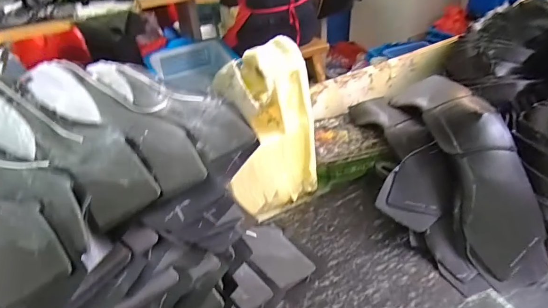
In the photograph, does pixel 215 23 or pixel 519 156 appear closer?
pixel 519 156

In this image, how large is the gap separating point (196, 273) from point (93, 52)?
58.67 inches

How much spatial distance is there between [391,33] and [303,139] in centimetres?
218.7

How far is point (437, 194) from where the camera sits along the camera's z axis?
1.350 feet

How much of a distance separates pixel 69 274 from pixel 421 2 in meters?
2.535

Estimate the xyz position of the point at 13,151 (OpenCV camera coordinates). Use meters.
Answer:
(-0.193, -0.002, 0.273)

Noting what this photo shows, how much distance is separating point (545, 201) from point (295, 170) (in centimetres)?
27.6

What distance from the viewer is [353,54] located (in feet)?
7.958

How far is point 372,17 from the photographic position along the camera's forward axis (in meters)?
2.332

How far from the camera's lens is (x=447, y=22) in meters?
2.057

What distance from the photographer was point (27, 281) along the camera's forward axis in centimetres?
26.3

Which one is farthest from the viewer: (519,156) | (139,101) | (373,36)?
(373,36)

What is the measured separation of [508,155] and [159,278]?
382mm

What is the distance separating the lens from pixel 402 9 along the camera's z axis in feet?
7.447

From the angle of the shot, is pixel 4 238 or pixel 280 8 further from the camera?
pixel 280 8

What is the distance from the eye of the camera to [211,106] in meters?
0.320

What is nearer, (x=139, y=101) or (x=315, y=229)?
(x=139, y=101)

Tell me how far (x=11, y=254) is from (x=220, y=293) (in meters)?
0.162

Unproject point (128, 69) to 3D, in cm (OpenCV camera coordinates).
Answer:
(-12.9, -7.5, 32.7)

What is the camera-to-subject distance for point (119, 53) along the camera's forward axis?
1448 millimetres

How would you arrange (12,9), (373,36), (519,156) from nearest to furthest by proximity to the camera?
(519,156)
(12,9)
(373,36)

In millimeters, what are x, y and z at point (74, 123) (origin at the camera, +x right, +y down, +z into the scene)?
(-149, -23, 275)

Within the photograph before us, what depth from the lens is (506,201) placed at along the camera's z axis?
38.4cm
